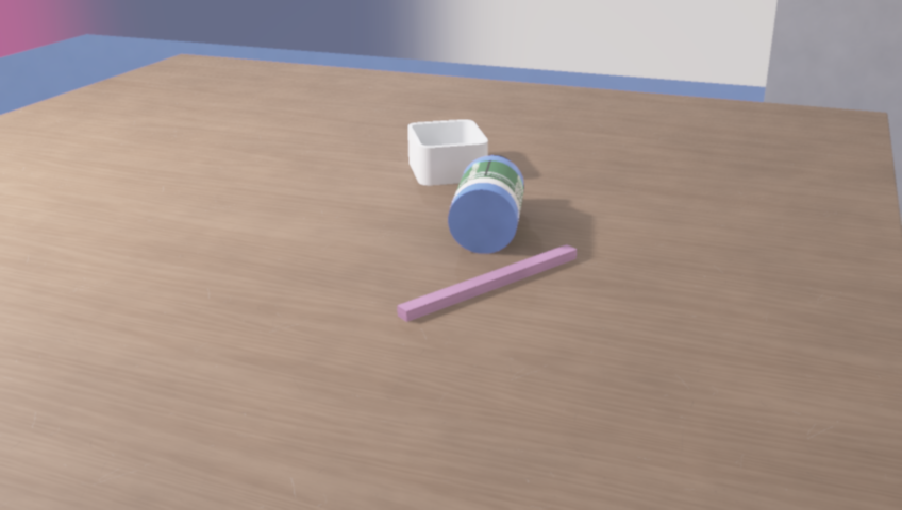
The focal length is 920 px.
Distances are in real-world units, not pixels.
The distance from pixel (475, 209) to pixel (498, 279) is 0.065 m.
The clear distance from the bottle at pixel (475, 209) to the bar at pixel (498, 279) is 0.024 m.
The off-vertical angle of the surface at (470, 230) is 0°.
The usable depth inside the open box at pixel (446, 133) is 0.032 m.
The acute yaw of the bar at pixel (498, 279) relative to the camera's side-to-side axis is 38°.
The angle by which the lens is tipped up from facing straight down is 65°.
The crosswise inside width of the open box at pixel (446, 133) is 0.056 m.
